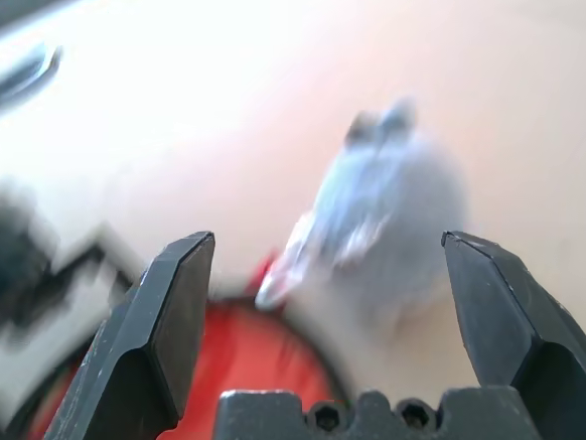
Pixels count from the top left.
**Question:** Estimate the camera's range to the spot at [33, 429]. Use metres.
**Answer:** About 0.196 m

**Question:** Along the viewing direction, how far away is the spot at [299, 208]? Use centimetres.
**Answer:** About 27.4 cm

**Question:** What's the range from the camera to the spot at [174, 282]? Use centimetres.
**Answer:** About 9.1 cm

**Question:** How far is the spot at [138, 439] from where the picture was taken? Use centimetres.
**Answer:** About 7.4 cm

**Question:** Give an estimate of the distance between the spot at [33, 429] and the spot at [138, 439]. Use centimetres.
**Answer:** About 17.0 cm

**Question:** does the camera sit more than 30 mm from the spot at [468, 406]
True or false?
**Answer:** True

